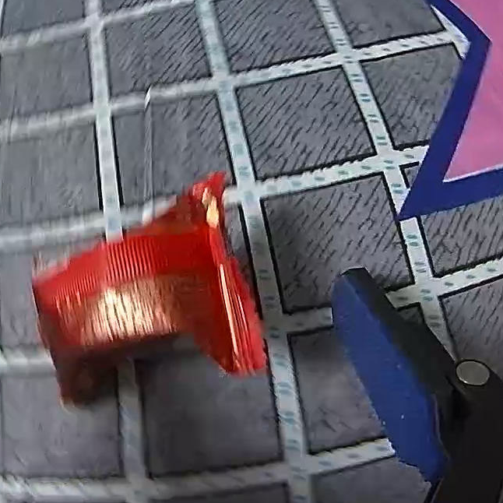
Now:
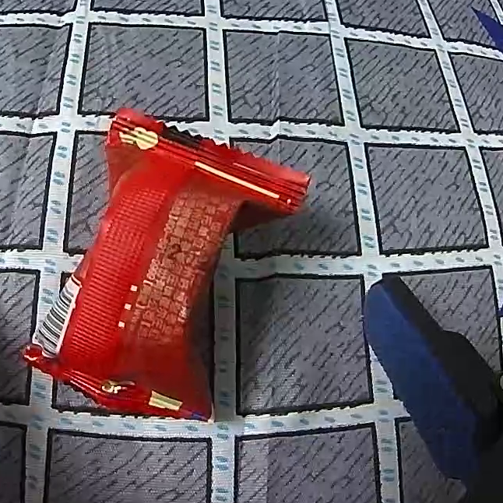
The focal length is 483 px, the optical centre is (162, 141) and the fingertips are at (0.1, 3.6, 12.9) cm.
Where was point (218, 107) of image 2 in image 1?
[100, 90]
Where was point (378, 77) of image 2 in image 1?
[247, 24]
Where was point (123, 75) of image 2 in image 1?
[26, 86]
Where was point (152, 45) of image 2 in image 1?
[47, 55]
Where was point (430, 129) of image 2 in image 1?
[302, 57]
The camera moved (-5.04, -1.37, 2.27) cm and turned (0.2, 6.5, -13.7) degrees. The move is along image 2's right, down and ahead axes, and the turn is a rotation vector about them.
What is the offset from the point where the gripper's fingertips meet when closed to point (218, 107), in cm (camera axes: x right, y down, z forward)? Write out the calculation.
Same point in image 1: (100, 90)
Lens distortion: small
Corrected for the turn = (100, 90) rotated by (-0.2, -6.5, 13.7) degrees = (58, 71)
Shift in x = 58 - 218 = -160 px
Pixels from centre = 58 - 162 = -104 px
Depth = (focal length * move right - pixels from centre * move ahead) / shift = (483 * (-5.04) - (-104) * 2.27) / (-160) = (-2434.32 - (-236.08)) / (-160) = -2198.24 / (-160) = 13.7 cm
Right of the camera = (x - centre x) * depth / focal length = (218 - 162) * 13.7 / 483 = 1.6 cm
Down from the camera = (y - centre y) * depth / focal length = (107 - 141) * 13.7 / 483 = -1.0 cm
Offset = (right, down, depth) - fingertips = (1.6, -1.0, 13.7) - (0.1, 3.6, 12.9) = (1.5, -4.6, 0.8) cm
Between the fingers? no
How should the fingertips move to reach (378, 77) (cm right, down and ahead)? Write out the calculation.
Same point in image 1: (247, 24)
Lens distortion: too large to triangulate
Depth: about 14.4 cm
Right of the camera: about 7.0 cm
Down from the camera: about -2.1 cm
Offset = (right, down, depth) - fingertips = (7.0, -2.1, 14.4) - (0.1, 3.6, 12.9) = (6.9, -5.7, 1.5) cm
Between the fingers? no
